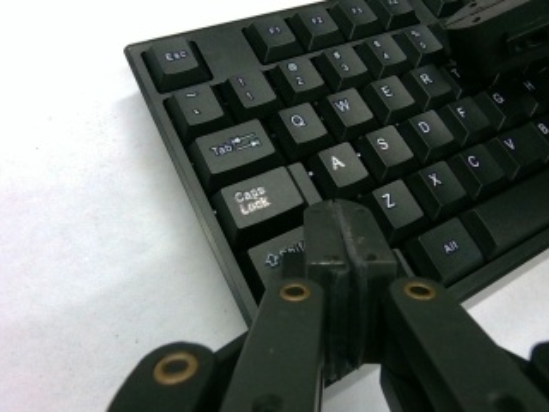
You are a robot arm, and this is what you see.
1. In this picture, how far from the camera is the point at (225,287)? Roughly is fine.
It's 119 millimeters away.
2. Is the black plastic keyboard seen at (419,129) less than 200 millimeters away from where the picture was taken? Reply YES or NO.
YES
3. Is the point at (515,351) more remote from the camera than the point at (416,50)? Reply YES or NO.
NO
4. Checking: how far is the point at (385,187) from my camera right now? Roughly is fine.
Roughly 117 millimeters.
